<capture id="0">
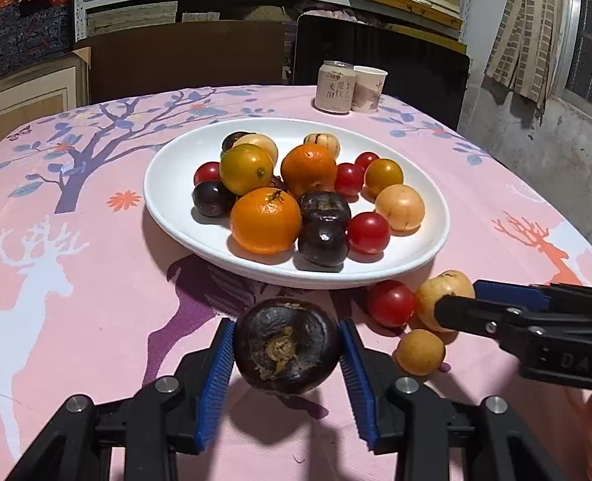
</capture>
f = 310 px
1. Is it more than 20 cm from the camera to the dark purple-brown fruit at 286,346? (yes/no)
No.
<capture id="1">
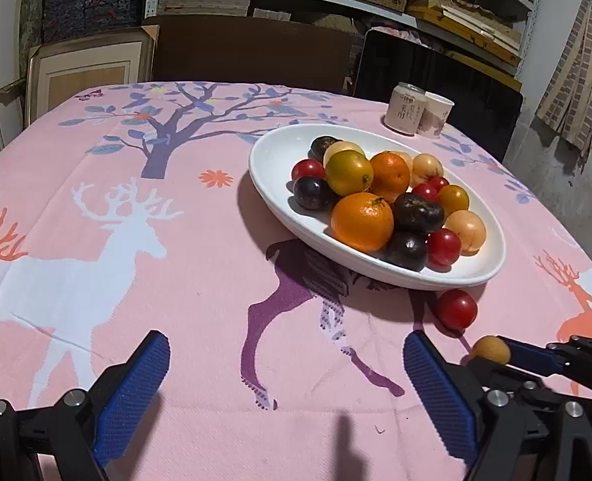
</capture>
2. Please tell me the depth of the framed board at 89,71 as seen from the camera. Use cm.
93.3 cm.
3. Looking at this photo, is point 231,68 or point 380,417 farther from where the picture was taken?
Point 231,68.
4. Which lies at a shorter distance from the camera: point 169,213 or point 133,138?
Point 169,213.
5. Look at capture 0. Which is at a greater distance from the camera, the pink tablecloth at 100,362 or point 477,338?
Point 477,338.
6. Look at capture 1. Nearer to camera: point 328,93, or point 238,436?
Point 238,436.
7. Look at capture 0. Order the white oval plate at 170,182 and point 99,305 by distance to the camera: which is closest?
Point 99,305.
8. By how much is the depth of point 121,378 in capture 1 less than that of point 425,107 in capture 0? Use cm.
133.3 cm.
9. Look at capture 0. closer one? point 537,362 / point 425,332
Point 537,362.
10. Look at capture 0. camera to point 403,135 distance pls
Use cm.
46.0 cm.
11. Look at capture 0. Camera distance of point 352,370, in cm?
9.4 cm.
